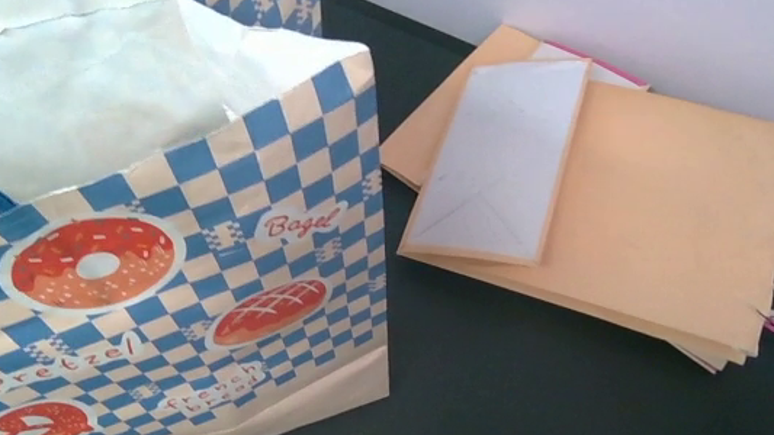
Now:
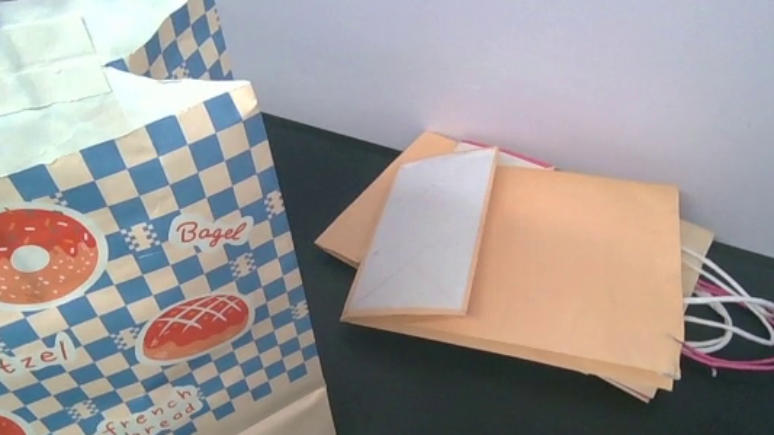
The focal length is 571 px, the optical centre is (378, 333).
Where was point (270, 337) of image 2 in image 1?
[343, 310]
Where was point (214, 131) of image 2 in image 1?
[321, 113]
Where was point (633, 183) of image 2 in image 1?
[740, 117]
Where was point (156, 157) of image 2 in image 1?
[252, 152]
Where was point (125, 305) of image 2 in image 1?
[199, 301]
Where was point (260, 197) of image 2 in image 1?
[359, 180]
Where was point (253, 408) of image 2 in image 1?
[314, 372]
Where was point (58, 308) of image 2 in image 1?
[126, 309]
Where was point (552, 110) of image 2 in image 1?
[661, 15]
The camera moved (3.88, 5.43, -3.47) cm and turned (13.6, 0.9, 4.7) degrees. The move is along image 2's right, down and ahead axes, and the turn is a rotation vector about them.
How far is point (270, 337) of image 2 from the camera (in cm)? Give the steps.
Match in image 1: (343, 310)
Lens distortion: small
Without the rotation = (343, 310) rotated by (-13.6, -0.9, -4.7) degrees = (337, 450)
Shift in y = 450 - 337 = 113 px
Pixels from centre = 450 - 333 = 117 px
Depth = (focal length · move down - pixels from centre · move ahead) / shift = (571 · 5.43 - 117 · (-3.47)) / 113 = (3100.53 - (-405.99)) / 113 = 3506.52 / 113 = 31.0 cm
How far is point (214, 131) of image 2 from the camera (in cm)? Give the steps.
Match in image 1: (321, 113)
Lens distortion: small
Without the rotation = (321, 113) rotated by (-13.6, -0.9, -4.7) degrees = (304, 263)
Shift in y = 263 - 131 = 132 px
Pixels from centre = 263 - 333 = -70 px
Depth = (focal length · move down - pixels from centre · move ahead) / shift = (571 · 5.43 - (-70) · (-3.47)) / 132 = (3100.53 - 242.9) / 132 = 2857.63 / 132 = 21.6 cm
